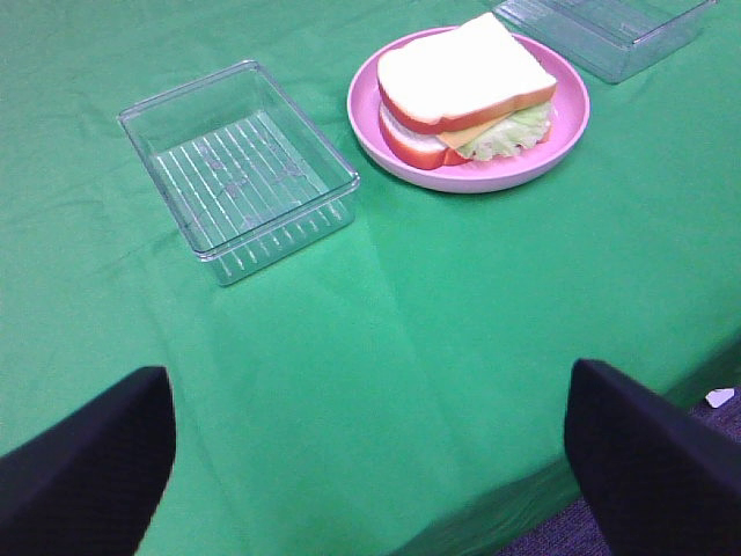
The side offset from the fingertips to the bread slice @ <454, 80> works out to 78 mm right.
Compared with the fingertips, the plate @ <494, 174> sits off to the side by 111 mm right.
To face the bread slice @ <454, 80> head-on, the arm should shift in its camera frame up.
